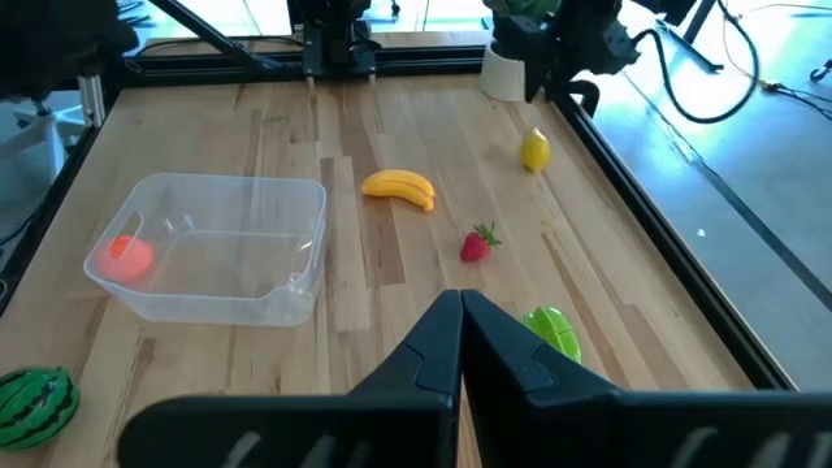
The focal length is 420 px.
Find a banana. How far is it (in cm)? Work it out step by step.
Location: (391, 187)
Endpoints: (371, 184), (432, 201)
Span in pixels = √((432 - 371)² + (201 - 184)²) = 63 px
True span ≈ 8.0 cm
Depth = focal length × true span / span in pixels = 420 × 8.0 / 63 = 53.3 cm
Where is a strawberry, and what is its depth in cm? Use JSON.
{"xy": [481, 239], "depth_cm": 48.7}
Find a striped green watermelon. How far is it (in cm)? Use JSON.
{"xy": [39, 391], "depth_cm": 31.6}
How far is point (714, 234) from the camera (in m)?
1.819
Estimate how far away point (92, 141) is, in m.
0.583
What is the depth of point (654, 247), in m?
0.530
